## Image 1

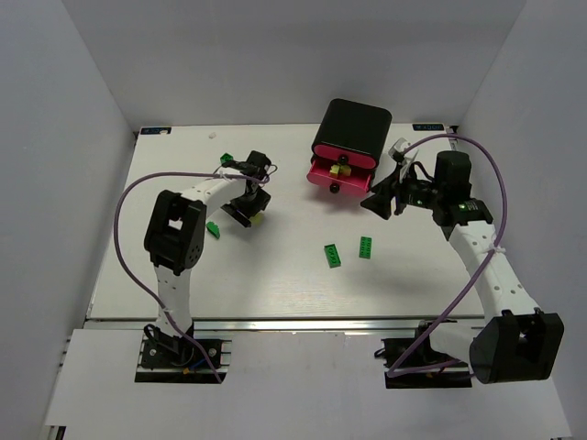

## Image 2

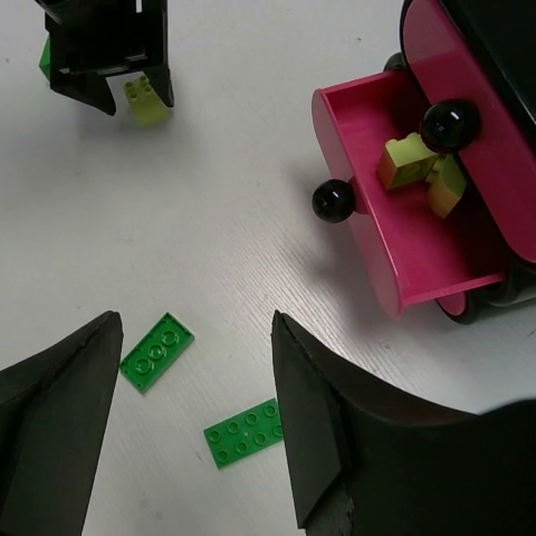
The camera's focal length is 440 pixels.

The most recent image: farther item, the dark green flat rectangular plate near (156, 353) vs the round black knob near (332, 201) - The dark green flat rectangular plate
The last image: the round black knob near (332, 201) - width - 29 mm
